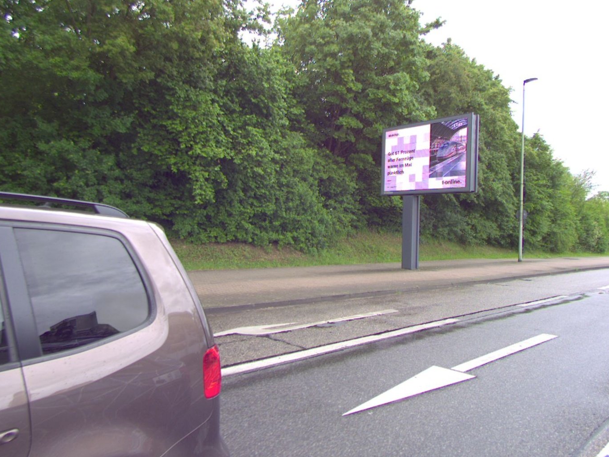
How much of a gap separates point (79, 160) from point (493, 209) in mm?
30533

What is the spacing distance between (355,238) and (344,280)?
11.2 meters

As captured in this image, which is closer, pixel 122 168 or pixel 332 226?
pixel 122 168

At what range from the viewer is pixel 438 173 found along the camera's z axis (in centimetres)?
1773

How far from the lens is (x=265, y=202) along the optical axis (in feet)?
62.4

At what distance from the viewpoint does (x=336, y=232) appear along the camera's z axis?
24083mm

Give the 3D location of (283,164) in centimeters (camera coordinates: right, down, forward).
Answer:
(-96, -277, 1996)

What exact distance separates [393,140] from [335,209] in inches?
182

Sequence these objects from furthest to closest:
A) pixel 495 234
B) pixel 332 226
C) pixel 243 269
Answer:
pixel 495 234 > pixel 332 226 > pixel 243 269

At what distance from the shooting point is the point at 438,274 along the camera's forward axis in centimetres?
1652

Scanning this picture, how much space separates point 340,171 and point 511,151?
18348 mm

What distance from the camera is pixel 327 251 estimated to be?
21608 millimetres

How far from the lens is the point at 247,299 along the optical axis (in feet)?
30.7

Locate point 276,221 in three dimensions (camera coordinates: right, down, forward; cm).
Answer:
(-125, -28, 1914)

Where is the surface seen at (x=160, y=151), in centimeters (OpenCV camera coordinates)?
(-473, -244, 1425)

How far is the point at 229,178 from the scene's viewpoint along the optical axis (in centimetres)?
1765

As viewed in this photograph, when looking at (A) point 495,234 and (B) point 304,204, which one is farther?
(A) point 495,234

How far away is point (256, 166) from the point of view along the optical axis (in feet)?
51.6

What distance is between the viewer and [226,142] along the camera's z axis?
1615 cm

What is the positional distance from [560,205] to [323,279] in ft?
126

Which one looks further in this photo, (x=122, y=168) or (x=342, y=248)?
(x=342, y=248)

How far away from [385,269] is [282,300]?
867 cm

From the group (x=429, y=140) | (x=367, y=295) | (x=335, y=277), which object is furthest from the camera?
(x=429, y=140)
